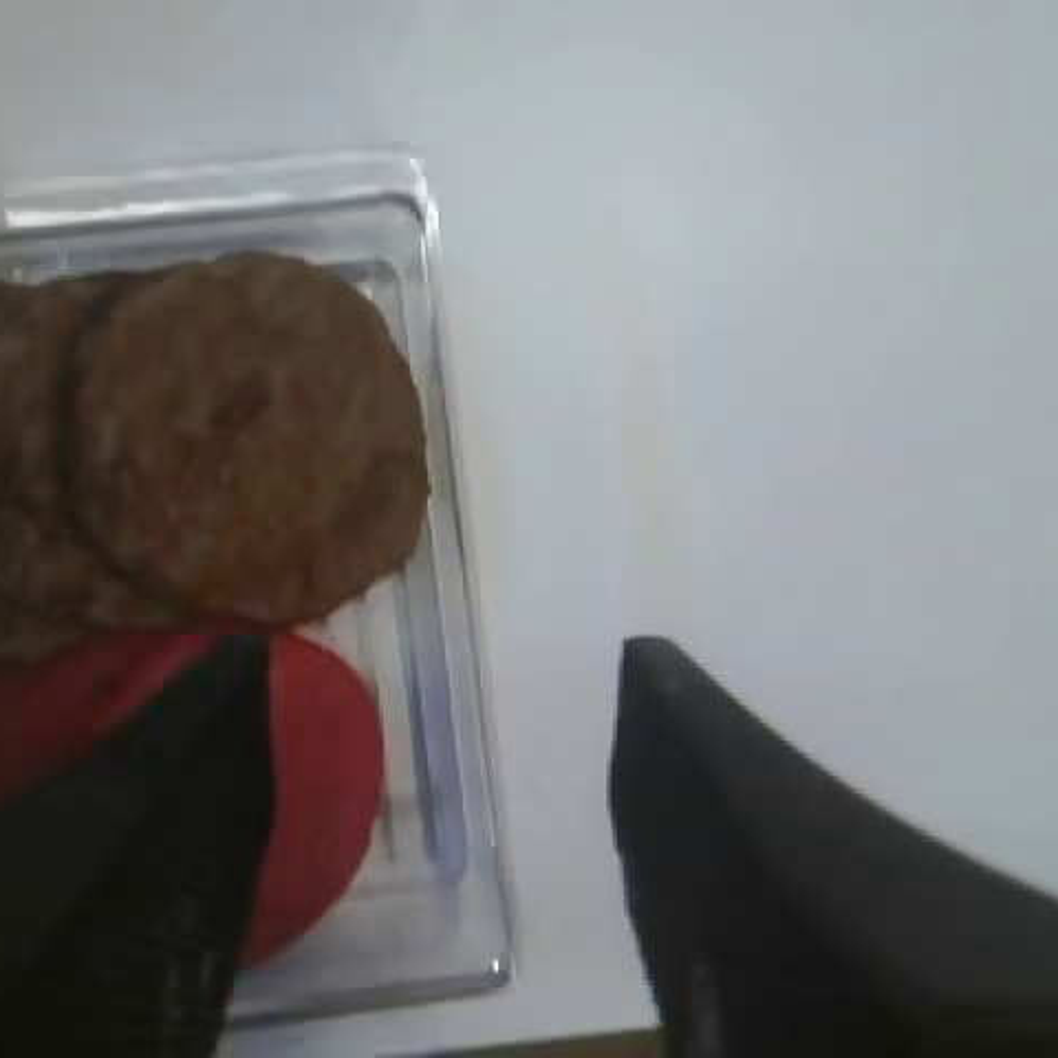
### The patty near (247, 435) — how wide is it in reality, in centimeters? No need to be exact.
9 centimeters

